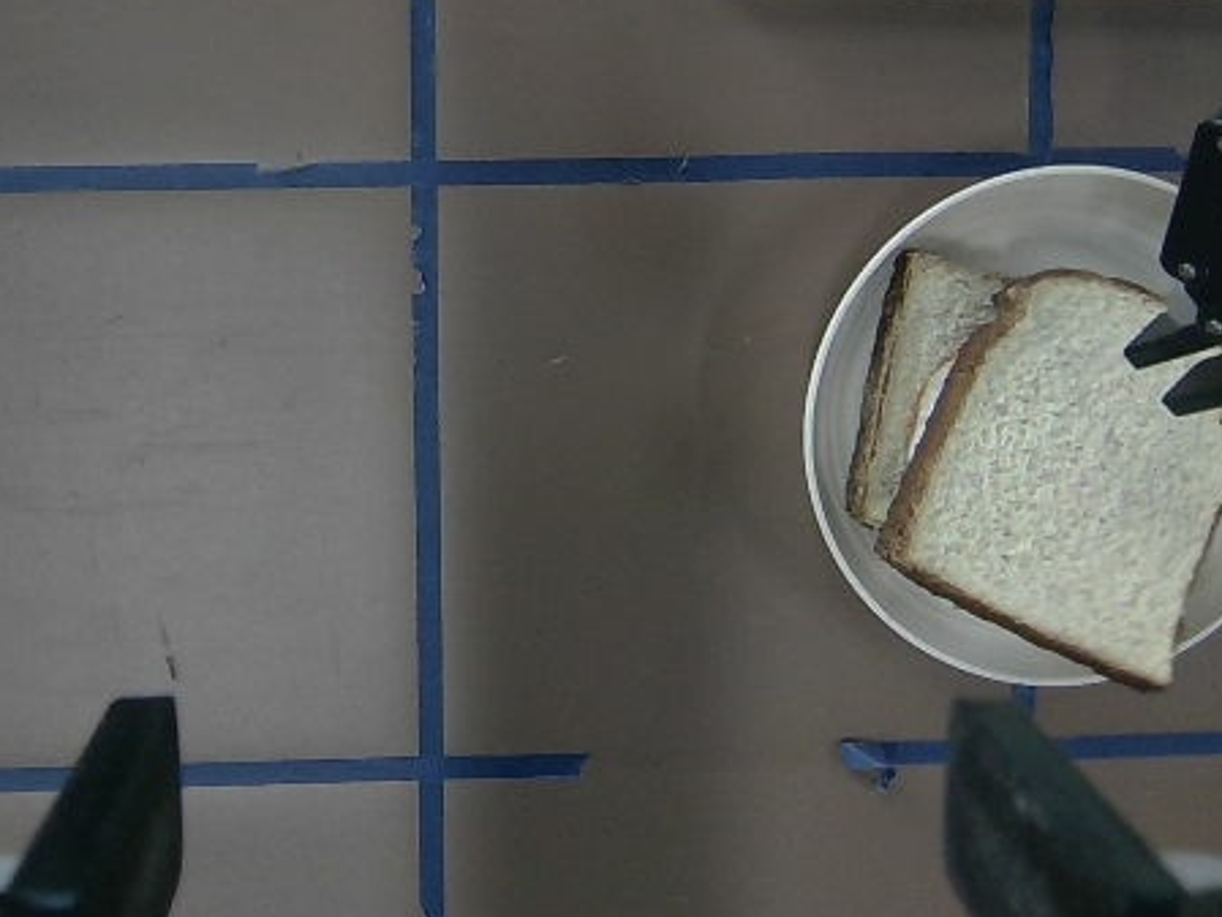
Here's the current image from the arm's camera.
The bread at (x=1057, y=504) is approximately 0.11 m in width.
